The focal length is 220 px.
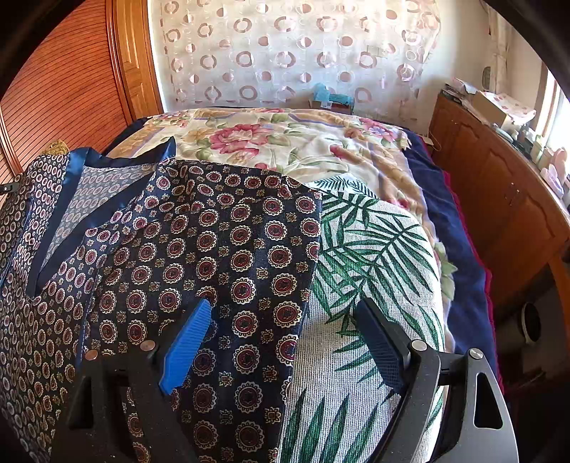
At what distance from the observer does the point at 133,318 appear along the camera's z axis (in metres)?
0.115

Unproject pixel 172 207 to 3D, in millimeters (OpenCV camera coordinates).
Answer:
(-96, -32, 177)

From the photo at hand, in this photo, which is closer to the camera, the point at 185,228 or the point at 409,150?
the point at 185,228

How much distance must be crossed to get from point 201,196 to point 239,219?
0.047 metres

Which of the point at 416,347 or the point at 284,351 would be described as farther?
the point at 284,351

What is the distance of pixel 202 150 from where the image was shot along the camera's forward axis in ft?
2.557

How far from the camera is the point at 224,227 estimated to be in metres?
0.160

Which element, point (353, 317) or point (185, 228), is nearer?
point (353, 317)

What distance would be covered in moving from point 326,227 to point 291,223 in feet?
0.098

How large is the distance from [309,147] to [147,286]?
2.562 ft

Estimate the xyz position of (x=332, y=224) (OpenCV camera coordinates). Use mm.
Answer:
(38, -16, 173)

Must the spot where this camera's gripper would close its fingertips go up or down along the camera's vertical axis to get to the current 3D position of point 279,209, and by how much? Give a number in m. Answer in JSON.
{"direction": "up", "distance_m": 0.063}

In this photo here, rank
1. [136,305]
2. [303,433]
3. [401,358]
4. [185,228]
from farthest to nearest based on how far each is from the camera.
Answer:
[185,228]
[136,305]
[303,433]
[401,358]

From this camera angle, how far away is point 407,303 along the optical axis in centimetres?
13.0

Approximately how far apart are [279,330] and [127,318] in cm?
9.9

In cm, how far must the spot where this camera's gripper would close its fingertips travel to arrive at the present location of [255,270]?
2.9

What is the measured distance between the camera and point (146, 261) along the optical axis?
0.470 ft

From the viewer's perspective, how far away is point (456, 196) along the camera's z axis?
2.126 feet

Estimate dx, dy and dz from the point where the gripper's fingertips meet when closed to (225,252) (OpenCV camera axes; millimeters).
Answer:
(-39, -31, 17)

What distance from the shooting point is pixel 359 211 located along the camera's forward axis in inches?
7.17

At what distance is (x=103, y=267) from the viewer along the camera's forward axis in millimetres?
137

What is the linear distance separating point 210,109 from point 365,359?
4.375 feet

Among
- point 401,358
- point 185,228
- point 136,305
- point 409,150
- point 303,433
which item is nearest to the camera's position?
point 401,358

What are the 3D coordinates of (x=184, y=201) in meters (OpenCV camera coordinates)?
(-0.086, -0.037, 0.180)

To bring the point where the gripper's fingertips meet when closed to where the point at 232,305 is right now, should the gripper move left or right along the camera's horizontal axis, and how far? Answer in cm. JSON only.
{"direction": "left", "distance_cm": 3.0}

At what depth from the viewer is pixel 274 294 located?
5.06 inches

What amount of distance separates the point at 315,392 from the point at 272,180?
0.162m
